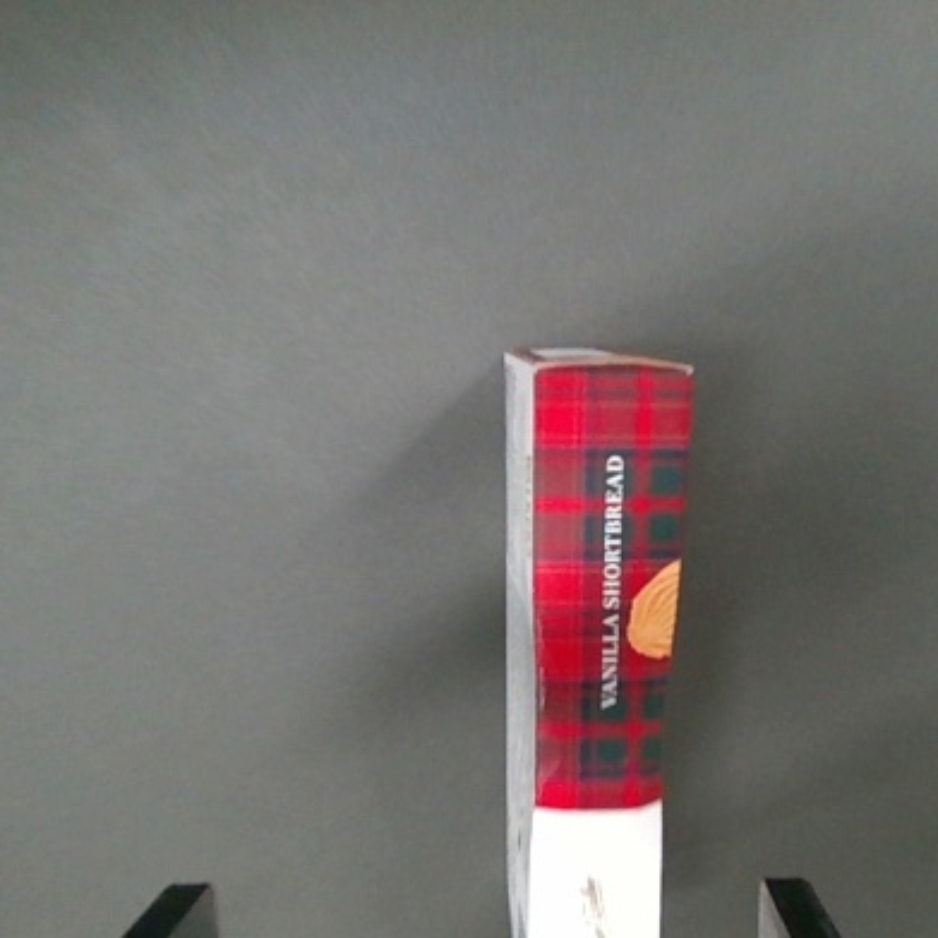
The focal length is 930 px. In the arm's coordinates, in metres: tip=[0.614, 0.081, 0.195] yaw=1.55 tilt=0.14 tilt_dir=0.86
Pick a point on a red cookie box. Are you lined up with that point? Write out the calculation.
Red cookie box: pixel (596, 696)
Going straight down, the gripper lands at: (461, 602)
Error right in the image ~ 0.035 m
Error up in the image ~ -0.001 m
Image right, in the arm's axes = (cos(yaw), sin(yaw)) = (cos(1.55), sin(1.55)) = (0.021, 1.000)
Image up, in the arm's axes = (-sin(yaw), cos(yaw)) = (-1.000, 0.021)
Move = error right * image right + error up * image up = 0.035 * (0.021, 1.000) + (-0.001) * (-1.000, 0.021) = (0.002, 0.035) m
New position = tip + move = (0.614, 0.081) + (0.002, 0.035) = (0.616, 0.116) m
Distance to move = sqrt(0.002**2 + 0.035**2) = 0.035 m
Lined up (within 0.02 m)? 0.035 >= 0.02, so no
